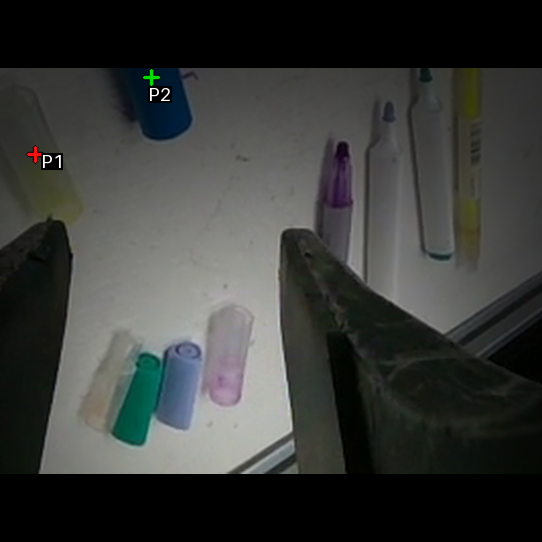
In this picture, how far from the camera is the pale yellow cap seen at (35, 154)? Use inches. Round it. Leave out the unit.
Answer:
8
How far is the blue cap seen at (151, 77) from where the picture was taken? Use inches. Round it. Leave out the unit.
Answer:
8
